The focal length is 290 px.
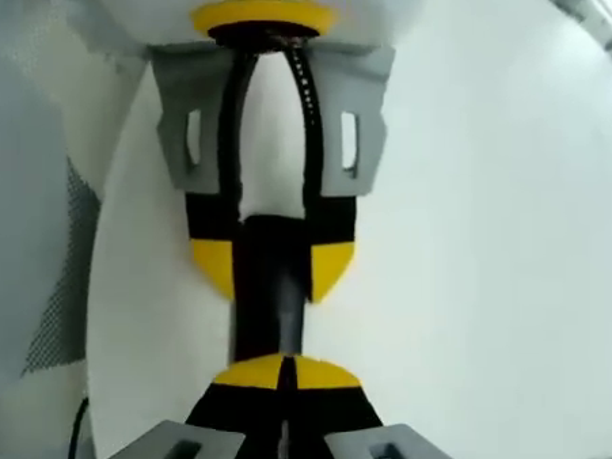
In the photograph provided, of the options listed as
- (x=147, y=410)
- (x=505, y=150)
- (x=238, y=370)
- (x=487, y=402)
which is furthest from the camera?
(x=505, y=150)

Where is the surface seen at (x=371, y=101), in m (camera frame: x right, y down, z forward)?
(0.025, -0.048, 0.099)

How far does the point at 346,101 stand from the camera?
0.323 ft

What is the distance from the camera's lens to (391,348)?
0.165 meters

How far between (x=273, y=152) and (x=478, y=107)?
0.192m

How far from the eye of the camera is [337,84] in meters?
0.095

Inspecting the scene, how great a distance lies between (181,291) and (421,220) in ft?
0.523

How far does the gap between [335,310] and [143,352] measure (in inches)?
4.82

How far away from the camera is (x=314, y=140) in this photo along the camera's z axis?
0.109m

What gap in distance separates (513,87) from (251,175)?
29.8cm

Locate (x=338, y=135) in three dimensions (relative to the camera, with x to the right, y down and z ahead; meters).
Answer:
(0.013, -0.036, 0.106)

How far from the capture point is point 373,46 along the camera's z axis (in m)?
0.084

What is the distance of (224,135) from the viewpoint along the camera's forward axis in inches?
4.16

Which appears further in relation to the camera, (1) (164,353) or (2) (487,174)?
(2) (487,174)

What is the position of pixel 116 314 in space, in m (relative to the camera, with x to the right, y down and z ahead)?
(-0.119, 0.056, 0.148)

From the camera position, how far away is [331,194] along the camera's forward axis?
11.8 cm

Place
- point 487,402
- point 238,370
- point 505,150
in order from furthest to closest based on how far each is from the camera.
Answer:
point 505,150 → point 487,402 → point 238,370

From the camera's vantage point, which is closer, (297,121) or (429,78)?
(297,121)

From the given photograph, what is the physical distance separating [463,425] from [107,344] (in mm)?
261

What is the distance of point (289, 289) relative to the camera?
15.3 centimetres

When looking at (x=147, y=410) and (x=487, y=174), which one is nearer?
(x=147, y=410)

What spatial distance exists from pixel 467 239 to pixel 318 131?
0.144m

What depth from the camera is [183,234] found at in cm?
16.4
